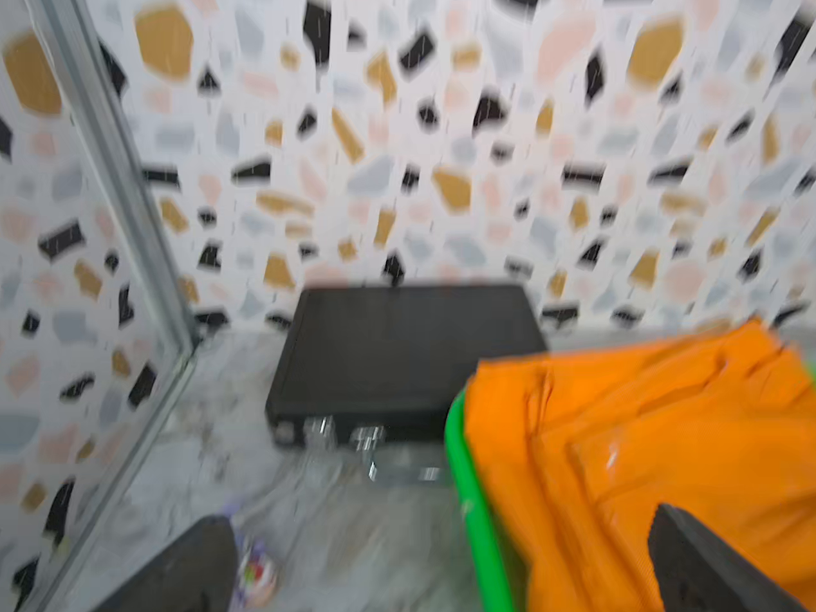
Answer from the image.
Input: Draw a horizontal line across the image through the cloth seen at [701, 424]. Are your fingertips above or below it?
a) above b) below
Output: b
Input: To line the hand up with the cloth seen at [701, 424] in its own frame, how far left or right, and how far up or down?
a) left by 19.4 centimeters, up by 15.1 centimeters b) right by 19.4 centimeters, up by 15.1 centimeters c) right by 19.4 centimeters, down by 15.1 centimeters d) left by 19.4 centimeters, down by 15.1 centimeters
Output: c
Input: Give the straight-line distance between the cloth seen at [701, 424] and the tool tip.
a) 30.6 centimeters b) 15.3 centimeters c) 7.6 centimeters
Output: a
